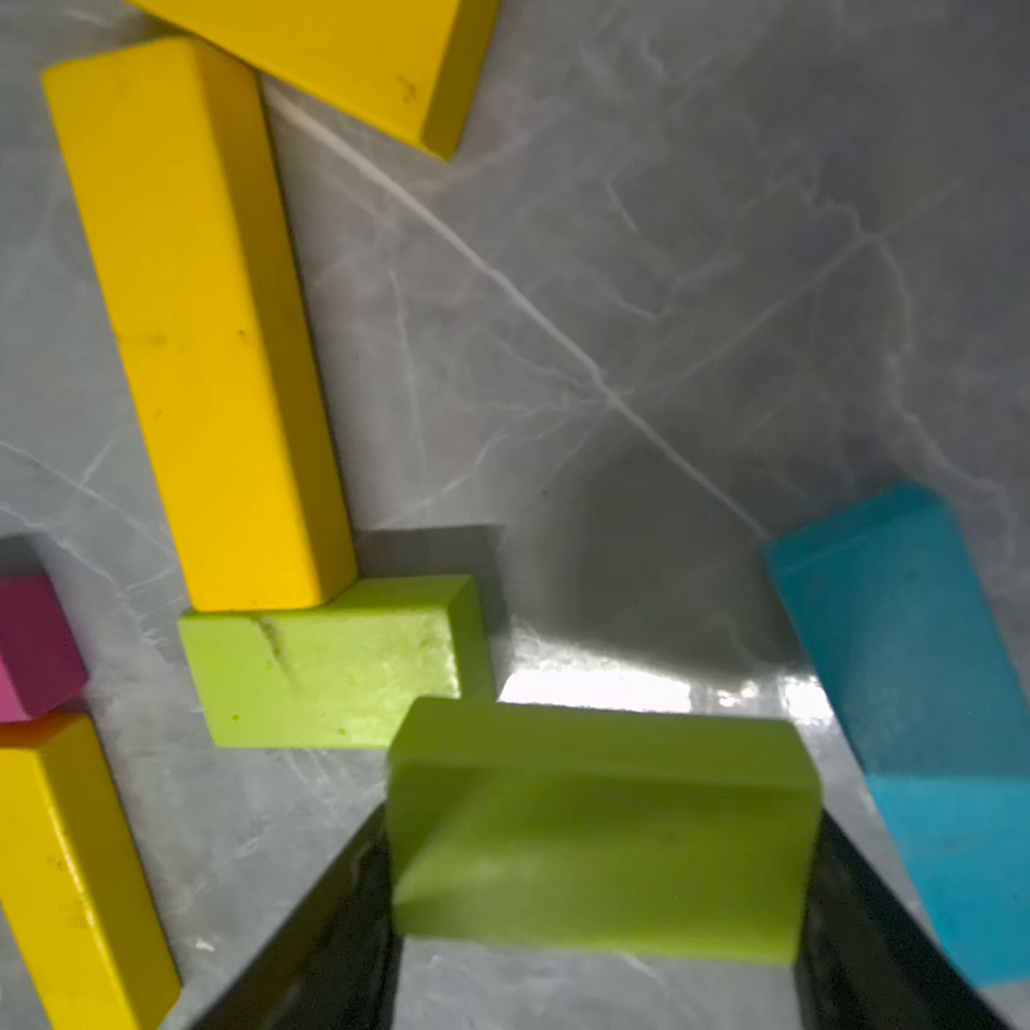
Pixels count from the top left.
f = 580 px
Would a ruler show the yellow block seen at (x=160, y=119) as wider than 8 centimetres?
Nope.
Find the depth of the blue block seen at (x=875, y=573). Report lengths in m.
Approx. 0.10 metres.
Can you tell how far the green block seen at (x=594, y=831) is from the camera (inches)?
Approx. 3 inches.
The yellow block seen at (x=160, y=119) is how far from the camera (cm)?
Approx. 9 centimetres.
